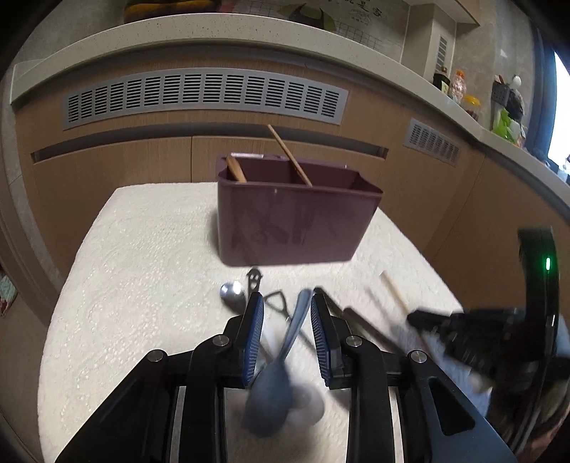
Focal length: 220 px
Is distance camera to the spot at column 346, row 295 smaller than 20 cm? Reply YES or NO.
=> NO
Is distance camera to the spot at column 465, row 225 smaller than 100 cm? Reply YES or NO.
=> YES
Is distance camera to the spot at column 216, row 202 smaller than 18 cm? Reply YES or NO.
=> NO
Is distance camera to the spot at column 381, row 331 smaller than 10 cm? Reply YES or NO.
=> NO
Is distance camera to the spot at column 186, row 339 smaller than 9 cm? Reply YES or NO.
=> NO
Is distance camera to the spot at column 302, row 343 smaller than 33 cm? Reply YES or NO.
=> YES
